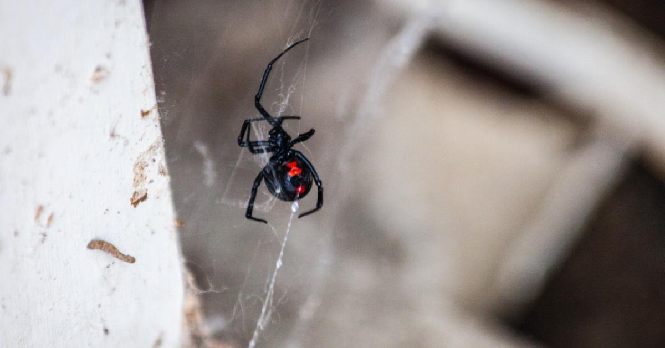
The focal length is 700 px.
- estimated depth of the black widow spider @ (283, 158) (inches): 5.4
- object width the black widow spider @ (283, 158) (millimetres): 14
